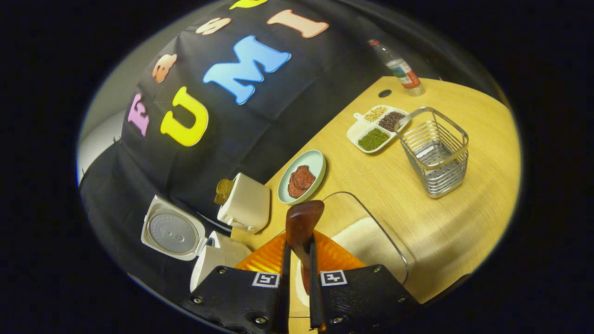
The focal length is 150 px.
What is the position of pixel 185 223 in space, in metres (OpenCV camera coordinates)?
(-0.414, 0.227, 0.400)

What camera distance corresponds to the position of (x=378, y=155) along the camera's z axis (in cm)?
29.5

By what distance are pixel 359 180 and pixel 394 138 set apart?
14.0 centimetres

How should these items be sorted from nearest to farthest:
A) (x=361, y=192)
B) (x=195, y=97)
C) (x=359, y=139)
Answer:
(x=361, y=192) → (x=359, y=139) → (x=195, y=97)

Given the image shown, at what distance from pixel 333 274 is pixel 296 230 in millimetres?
48

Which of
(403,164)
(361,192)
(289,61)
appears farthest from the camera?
(289,61)

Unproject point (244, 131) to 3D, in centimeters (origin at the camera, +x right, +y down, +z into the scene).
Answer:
(-26.4, -21.6, 70.0)

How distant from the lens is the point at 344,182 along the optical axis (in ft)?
1.110

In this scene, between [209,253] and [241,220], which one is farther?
[241,220]

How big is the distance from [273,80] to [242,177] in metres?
0.507

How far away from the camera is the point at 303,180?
0.448 m

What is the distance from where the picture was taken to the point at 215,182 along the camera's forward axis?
849mm

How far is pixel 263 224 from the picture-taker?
0.484 metres

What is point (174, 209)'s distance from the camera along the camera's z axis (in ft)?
1.209

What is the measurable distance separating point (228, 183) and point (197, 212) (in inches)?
30.11

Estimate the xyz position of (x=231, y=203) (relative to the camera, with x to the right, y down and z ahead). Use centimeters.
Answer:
(-20.9, 12.5, 43.4)

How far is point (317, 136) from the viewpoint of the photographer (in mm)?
639

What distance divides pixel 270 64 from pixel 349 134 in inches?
20.31

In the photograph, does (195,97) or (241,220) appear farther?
(195,97)

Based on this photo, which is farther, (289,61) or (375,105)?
(289,61)

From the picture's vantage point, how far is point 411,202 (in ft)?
0.584

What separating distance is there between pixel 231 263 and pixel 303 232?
0.291 meters

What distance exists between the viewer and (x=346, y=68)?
0.504 m
